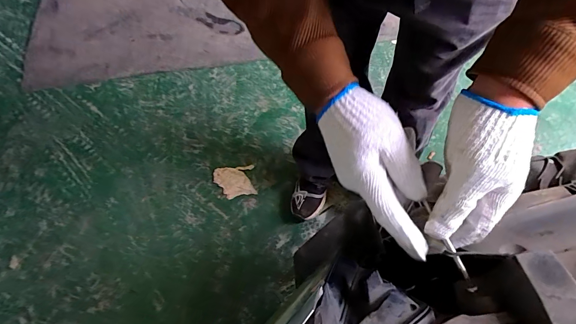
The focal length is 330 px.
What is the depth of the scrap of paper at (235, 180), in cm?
109.5
